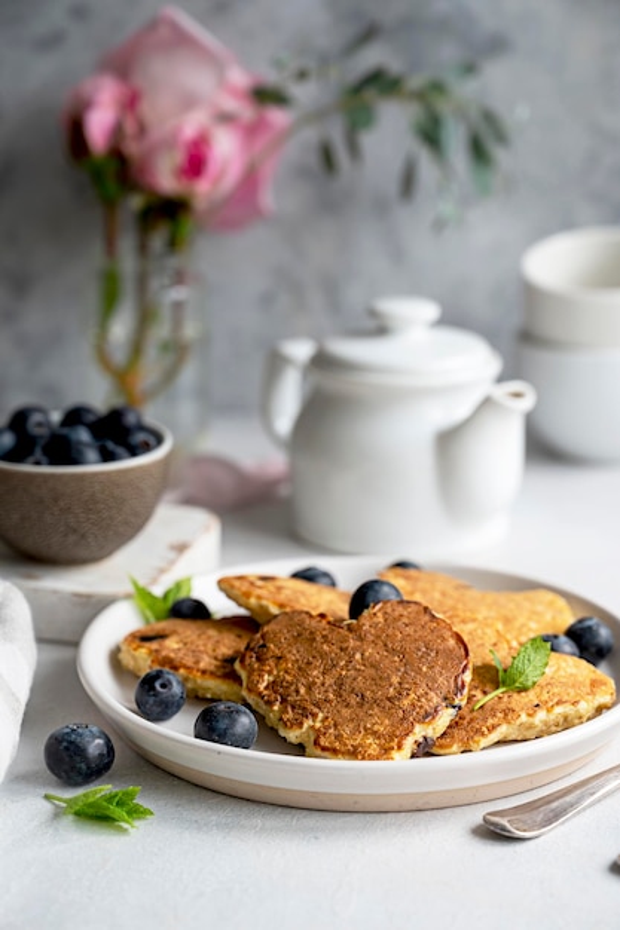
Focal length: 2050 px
| the white teapot at x=399, y=434 span across | 5.7 inches |
| the glass vase at x=155, y=337 est. width | 2.8 inches |
| measured depth of the white teapot at x=399, y=434 | 41.3 inches |
